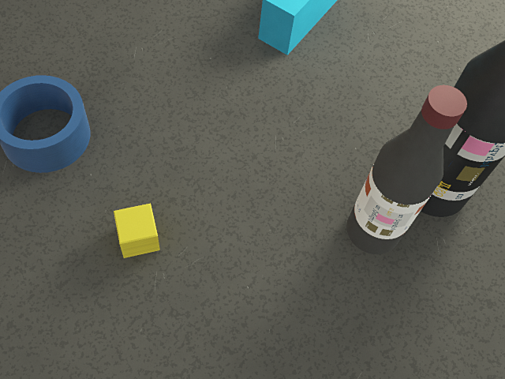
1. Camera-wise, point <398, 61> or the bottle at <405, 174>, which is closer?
the bottle at <405, 174>
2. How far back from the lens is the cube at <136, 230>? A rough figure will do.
0.60 meters
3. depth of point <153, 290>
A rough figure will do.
0.61 meters
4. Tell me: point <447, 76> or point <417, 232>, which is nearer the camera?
point <417, 232>
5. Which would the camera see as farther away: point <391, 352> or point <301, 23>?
point <301, 23>
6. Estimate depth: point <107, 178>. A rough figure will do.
0.67 meters
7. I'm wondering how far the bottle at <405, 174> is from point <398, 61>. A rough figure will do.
0.31 meters
